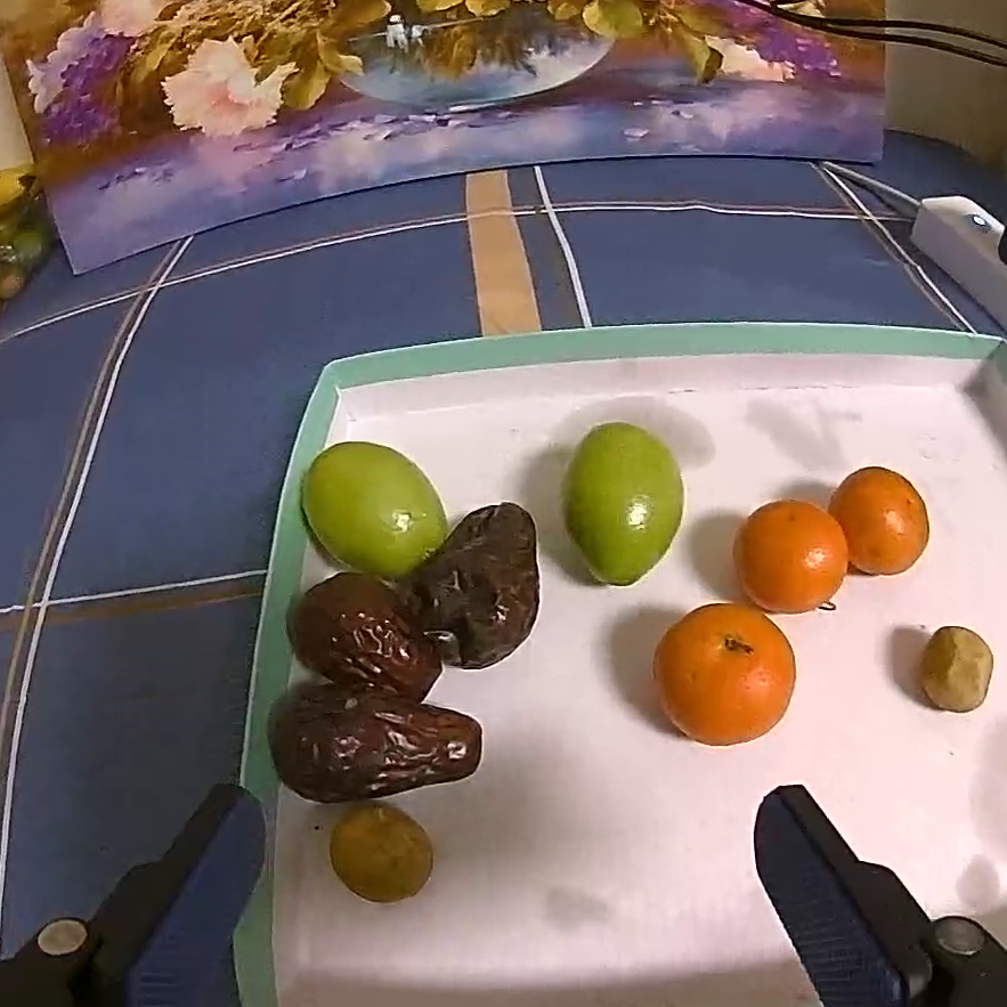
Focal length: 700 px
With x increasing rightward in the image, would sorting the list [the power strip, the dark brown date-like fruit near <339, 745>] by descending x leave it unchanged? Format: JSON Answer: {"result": "yes"}
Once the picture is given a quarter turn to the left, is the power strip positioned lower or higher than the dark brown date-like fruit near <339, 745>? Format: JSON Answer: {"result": "higher"}
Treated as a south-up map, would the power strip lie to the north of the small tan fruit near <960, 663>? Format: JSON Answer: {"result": "no"}
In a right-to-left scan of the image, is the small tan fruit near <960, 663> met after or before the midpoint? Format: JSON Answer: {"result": "before"}
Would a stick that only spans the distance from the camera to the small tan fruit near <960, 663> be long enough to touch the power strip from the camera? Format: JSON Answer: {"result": "no"}
